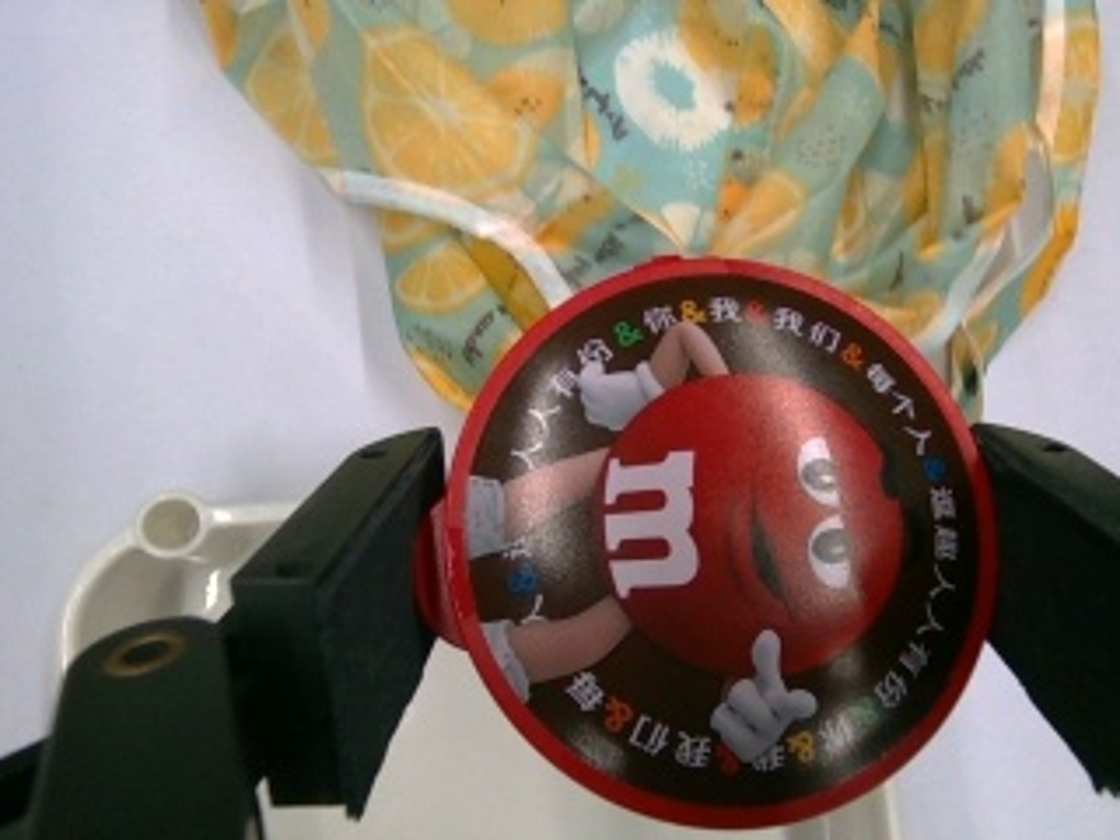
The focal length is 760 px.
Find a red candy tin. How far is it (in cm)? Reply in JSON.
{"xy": [722, 558], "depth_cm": 8.3}
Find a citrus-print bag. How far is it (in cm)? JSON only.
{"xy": [687, 120], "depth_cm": 27.3}
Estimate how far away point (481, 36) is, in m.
0.242
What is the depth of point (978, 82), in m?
0.242
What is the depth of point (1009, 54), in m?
0.240
